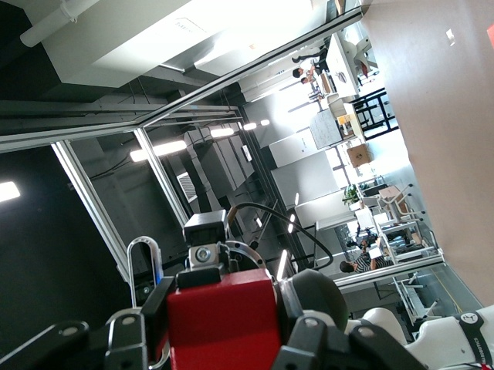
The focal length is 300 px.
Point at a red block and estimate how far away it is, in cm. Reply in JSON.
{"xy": [224, 323], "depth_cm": 13.0}
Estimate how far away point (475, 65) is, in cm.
55.4
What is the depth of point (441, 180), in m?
0.983
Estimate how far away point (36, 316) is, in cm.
224.6
